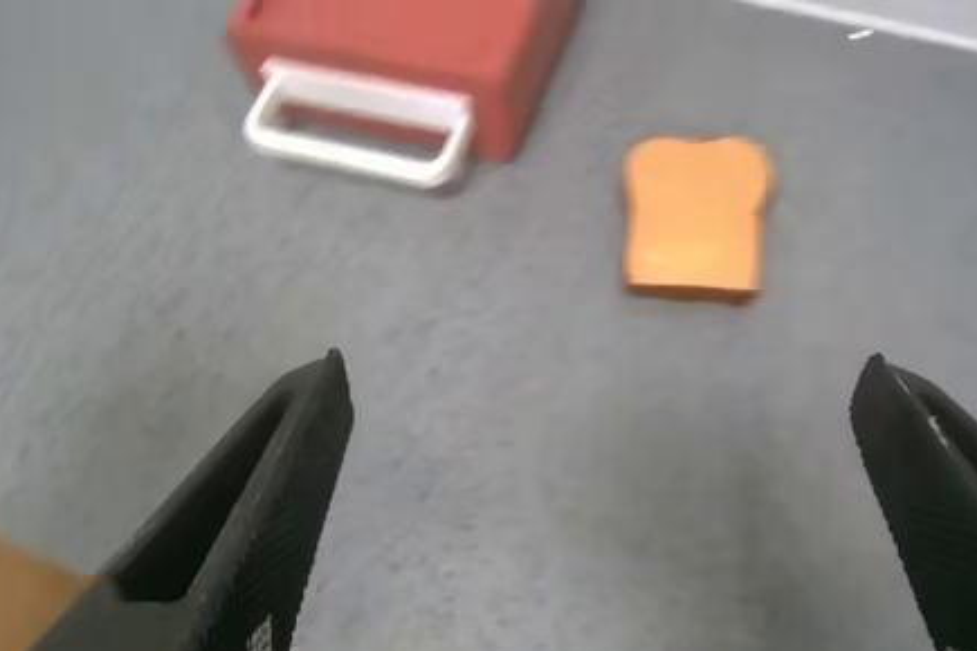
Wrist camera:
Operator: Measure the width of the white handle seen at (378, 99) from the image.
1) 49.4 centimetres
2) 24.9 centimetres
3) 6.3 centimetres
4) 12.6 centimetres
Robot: 3
